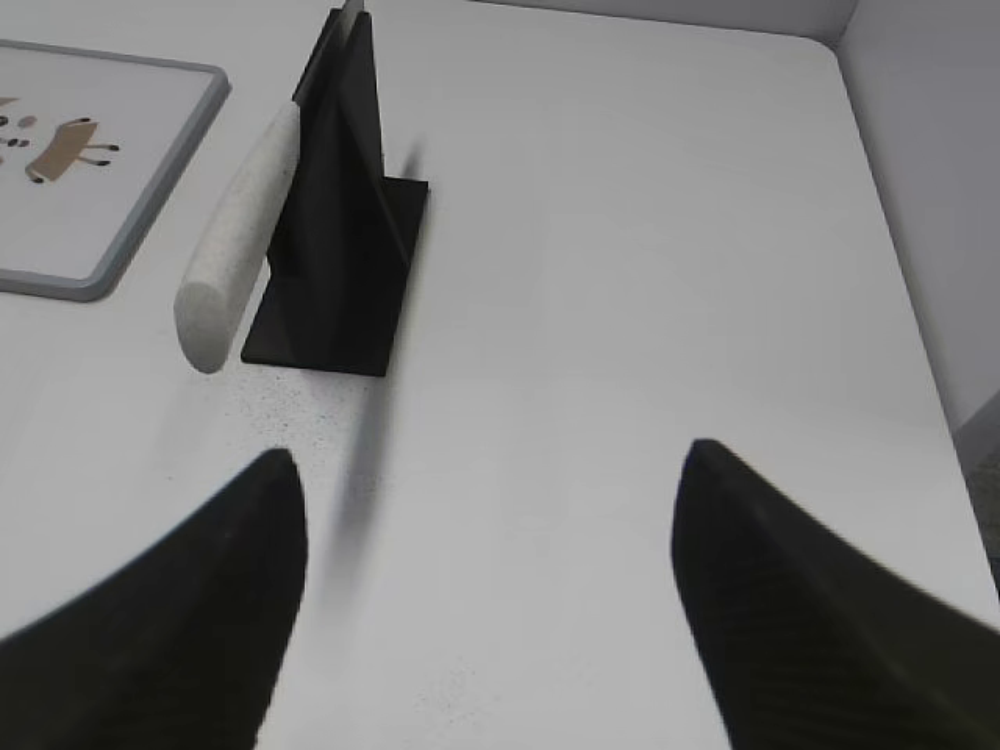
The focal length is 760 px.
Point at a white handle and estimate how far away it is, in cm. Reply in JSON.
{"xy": [227, 261], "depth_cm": 25.9}
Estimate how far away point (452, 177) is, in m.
0.513
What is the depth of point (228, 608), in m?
0.087
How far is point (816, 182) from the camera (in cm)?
52.8
